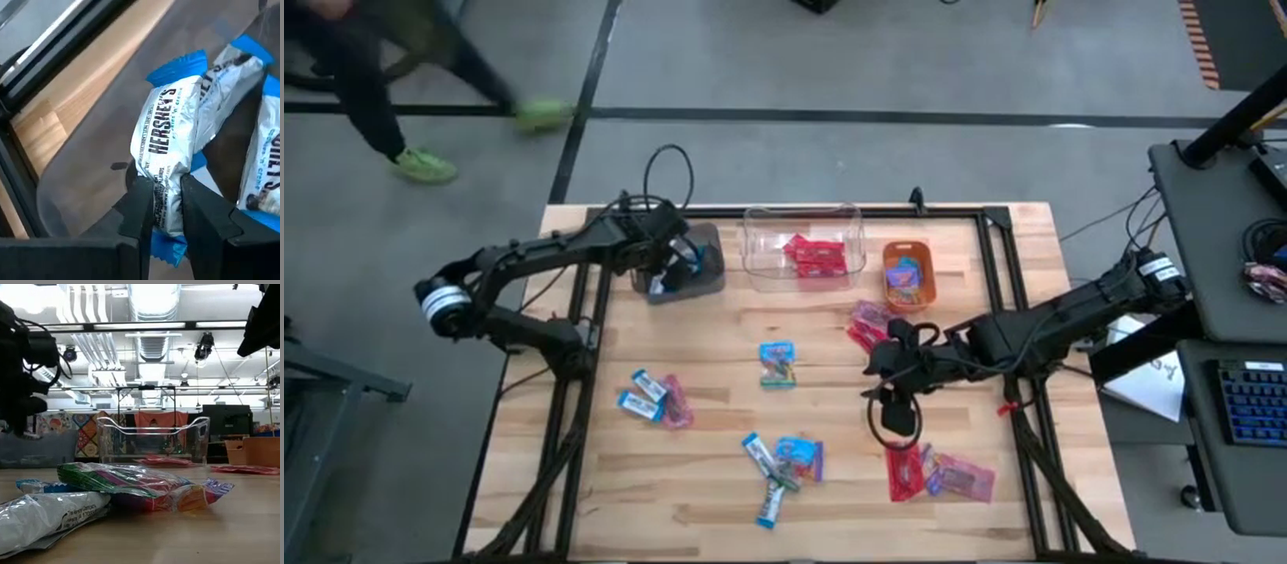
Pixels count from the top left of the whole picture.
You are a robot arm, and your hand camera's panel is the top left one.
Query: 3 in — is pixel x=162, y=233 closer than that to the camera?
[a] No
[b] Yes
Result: a
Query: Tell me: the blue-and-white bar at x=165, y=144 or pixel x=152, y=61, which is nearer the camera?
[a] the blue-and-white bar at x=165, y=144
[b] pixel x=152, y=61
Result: a
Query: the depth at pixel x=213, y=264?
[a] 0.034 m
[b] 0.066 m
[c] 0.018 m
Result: b
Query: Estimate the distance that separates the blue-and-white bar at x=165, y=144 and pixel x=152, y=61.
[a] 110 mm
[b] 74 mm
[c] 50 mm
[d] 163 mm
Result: a
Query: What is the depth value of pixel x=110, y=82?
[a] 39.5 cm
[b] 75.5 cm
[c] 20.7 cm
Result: c
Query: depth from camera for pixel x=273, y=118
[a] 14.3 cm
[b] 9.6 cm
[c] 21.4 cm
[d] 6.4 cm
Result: a
